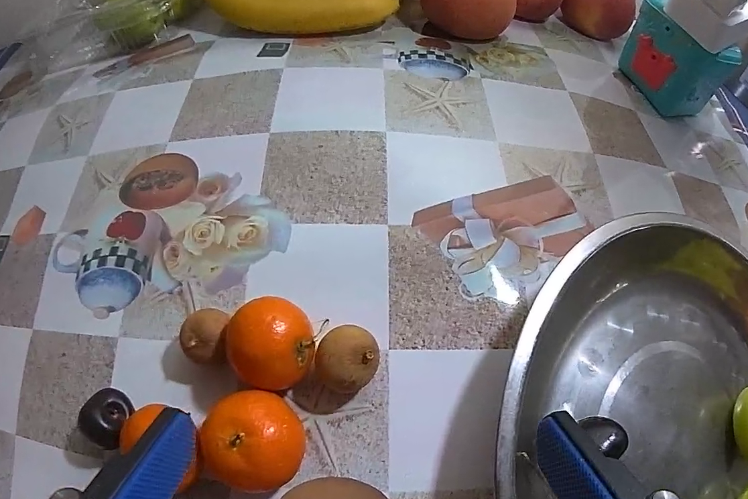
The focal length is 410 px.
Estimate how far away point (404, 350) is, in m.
0.177
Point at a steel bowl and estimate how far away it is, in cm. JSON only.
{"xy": [654, 319], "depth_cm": 18.1}
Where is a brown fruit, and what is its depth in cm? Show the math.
Pixel: (348, 355)
Opposite edges: (329, 387), (364, 329)
Apparent span = sqrt((364 - 329)^2 + (387 - 329)^2) = 68 px
Real span ≈ 2.6 cm
Depth = focal length * real span / apparent span = 410 * 2.6 / 68 = 15.7 cm
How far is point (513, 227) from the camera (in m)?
0.201
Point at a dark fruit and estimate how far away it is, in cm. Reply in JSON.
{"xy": [106, 410], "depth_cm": 14.3}
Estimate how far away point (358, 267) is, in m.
0.192
